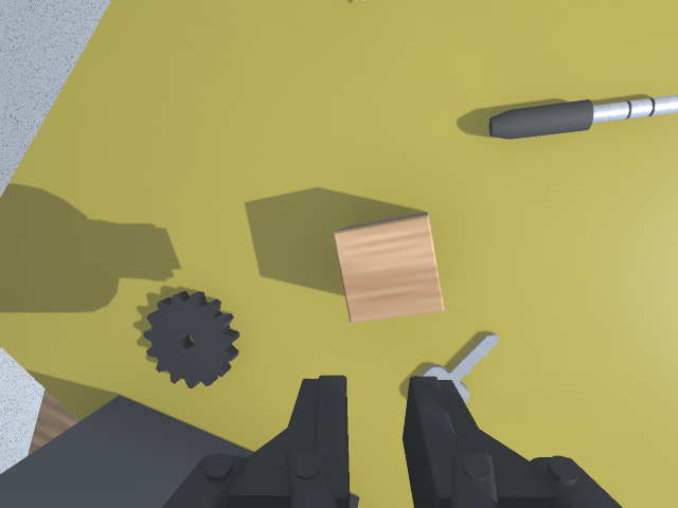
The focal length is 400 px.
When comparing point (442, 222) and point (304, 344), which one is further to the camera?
point (304, 344)

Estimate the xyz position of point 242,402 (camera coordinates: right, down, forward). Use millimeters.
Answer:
(-49, 76, 204)

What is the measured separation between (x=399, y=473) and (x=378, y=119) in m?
0.165

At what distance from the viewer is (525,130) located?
0.153m

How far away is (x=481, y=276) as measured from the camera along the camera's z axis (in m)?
0.173

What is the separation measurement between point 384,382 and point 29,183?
209mm

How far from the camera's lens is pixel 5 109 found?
3.899 feet

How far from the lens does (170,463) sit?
0.183 meters

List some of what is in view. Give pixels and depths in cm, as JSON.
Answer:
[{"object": "plug", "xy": [574, 116], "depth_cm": 14.8}, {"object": "gear", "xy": [204, 333], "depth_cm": 19.4}, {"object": "cube", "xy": [389, 268], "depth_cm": 14.5}]

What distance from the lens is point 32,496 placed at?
0.150 metres

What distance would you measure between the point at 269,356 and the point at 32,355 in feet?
0.463

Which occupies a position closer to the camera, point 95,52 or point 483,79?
point 483,79

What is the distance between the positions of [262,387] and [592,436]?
15.1 cm

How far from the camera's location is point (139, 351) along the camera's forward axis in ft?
0.694

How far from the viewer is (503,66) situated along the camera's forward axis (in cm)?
16.0

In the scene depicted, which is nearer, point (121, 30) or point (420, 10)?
point (420, 10)

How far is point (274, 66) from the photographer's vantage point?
6.98 inches

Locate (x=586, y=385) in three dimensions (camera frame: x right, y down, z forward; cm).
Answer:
(10.5, 5.6, 17.1)
